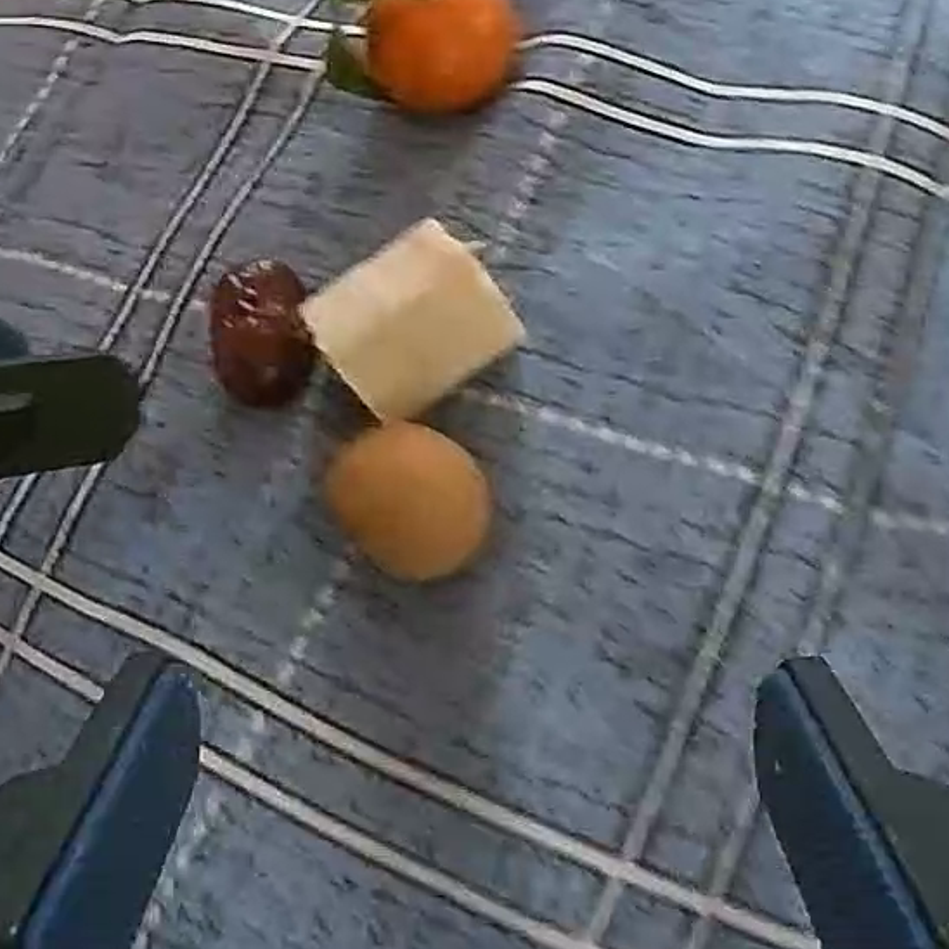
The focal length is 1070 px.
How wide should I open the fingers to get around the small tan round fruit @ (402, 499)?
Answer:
1.2 inches
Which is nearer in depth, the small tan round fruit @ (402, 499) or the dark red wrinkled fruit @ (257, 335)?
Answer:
the small tan round fruit
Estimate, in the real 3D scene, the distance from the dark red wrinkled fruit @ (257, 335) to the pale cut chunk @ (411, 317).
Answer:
1.5 inches
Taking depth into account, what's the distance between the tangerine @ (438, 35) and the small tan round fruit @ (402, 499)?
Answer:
4.2 inches
